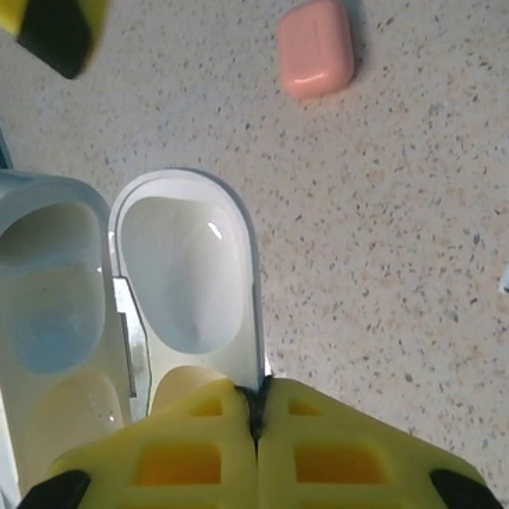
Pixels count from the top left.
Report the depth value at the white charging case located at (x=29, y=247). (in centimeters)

9.5cm

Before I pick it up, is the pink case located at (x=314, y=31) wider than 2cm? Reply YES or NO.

YES

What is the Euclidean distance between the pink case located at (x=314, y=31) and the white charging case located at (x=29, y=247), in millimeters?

255mm

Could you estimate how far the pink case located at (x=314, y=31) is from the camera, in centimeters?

31.4cm

